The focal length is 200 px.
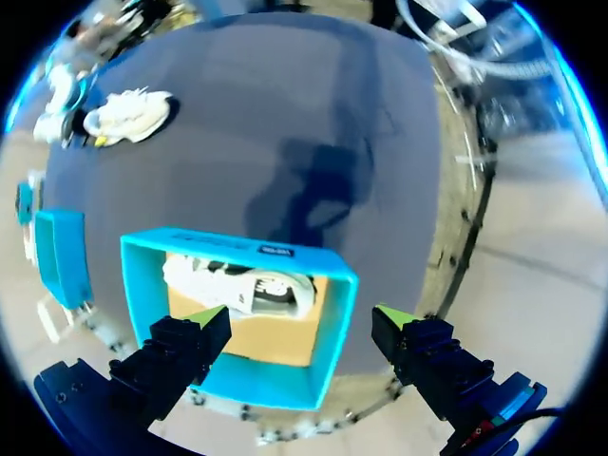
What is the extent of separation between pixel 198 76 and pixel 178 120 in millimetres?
125

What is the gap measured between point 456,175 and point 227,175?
1.559 metres

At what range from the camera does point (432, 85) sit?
0.345 metres

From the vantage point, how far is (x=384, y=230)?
15.20 inches

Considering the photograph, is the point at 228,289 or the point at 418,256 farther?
the point at 418,256

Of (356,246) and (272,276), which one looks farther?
(356,246)

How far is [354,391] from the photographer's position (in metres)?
1.373

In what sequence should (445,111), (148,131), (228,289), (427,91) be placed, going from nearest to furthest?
(228,289), (148,131), (427,91), (445,111)

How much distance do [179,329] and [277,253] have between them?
23.4cm

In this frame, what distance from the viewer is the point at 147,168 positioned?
0.347 meters

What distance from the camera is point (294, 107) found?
0.348 meters

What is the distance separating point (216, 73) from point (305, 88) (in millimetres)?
219

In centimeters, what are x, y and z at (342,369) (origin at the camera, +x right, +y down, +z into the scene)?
(10.3, 35.3, 42.7)

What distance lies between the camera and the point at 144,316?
0.282 meters

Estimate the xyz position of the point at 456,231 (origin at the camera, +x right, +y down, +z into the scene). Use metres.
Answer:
(1.169, -0.010, 1.201)

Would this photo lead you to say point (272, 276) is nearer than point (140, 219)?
Yes

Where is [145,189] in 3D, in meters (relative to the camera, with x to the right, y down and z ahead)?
(-0.362, -0.100, 0.353)

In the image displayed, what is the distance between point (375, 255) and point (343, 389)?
167.6 cm

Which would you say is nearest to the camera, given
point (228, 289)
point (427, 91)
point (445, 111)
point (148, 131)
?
point (228, 289)

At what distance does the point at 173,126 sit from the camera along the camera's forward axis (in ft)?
1.111

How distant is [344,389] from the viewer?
4.453 feet

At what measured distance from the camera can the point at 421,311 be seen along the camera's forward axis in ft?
4.154

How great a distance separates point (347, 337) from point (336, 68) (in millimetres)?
618
